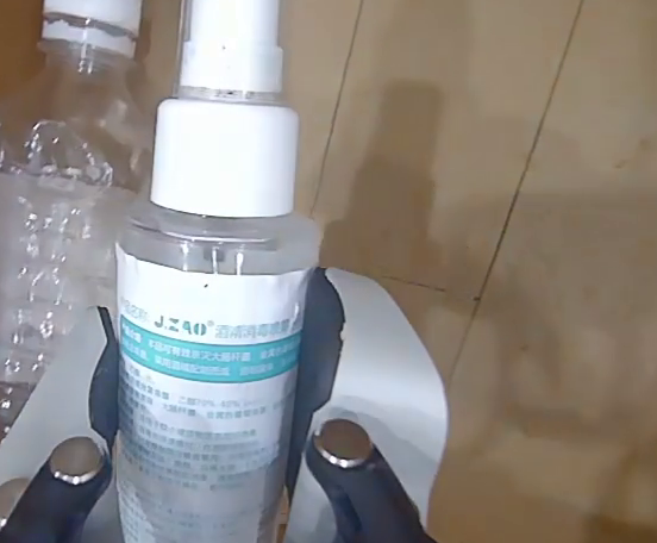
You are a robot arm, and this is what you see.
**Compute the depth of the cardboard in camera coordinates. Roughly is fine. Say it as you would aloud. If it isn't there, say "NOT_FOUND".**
NOT_FOUND

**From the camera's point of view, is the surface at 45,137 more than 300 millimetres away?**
No.

